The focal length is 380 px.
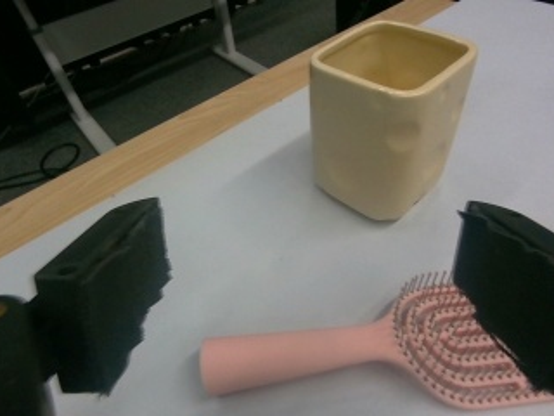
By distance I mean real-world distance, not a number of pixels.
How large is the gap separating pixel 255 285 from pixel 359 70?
174 millimetres

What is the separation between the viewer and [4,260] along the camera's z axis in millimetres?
292

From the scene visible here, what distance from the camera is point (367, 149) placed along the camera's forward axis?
237 mm

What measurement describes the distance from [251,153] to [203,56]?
5.724 feet

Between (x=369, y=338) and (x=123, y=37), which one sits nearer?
(x=369, y=338)

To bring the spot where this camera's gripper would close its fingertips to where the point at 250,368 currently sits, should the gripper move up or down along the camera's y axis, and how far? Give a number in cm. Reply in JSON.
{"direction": "down", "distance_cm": 7.7}

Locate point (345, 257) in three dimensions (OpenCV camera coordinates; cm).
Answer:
(4.8, 3.5, 26.7)

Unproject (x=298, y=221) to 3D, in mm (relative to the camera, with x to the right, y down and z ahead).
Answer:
(17, 10, 294)

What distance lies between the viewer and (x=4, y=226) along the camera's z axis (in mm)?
350

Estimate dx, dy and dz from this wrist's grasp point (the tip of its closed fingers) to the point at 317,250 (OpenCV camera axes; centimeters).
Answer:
(2.0, 2.3, 16.0)

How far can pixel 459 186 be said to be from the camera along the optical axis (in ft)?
0.991

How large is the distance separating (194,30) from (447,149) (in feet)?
7.129

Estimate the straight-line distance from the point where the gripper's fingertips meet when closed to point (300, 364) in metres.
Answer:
0.115

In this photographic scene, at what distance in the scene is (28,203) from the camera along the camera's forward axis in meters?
0.368

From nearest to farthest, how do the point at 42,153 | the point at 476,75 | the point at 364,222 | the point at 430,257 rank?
the point at 430,257 → the point at 364,222 → the point at 476,75 → the point at 42,153

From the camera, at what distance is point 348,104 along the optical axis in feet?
0.746

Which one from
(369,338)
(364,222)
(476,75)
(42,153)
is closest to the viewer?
(369,338)

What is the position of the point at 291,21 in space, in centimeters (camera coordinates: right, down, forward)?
(8.3, -104.1, 209.6)

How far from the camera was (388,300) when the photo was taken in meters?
0.242

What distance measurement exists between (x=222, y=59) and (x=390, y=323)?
1.868 meters

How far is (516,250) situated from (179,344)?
207 mm

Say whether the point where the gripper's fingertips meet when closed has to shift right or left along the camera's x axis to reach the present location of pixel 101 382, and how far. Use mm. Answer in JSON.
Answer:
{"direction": "left", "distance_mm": 41}

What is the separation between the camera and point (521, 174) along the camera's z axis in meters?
0.305

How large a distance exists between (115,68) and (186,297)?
198.6cm

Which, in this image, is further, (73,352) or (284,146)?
(284,146)

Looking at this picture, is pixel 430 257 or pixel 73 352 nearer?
pixel 73 352

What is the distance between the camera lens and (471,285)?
0.091 meters
